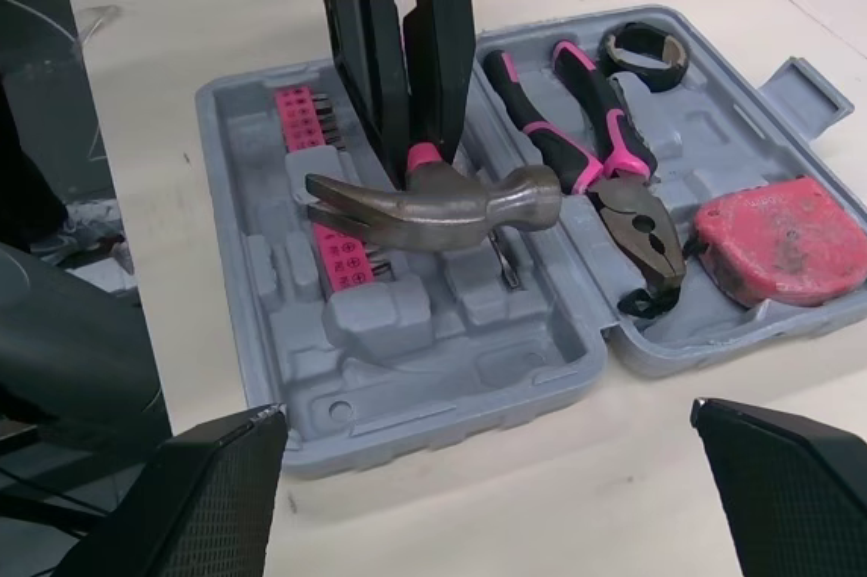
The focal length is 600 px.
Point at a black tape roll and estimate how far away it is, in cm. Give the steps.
Position in the image: (641, 38)
Endpoints: (604, 39), (686, 72)
Apparent span = sqrt((686 - 604)^2 + (72 - 39)^2) = 88 px
Real span ≈ 4.4 cm
Depth = focal length * real span / apparent span = 600 * 4.4 / 88 = 30.0 cm
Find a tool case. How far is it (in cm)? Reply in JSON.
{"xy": [426, 356], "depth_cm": 21.0}
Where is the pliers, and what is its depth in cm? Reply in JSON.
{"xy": [635, 218], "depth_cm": 23.8}
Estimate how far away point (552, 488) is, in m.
0.191
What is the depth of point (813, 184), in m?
0.241
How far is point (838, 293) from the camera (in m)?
0.213
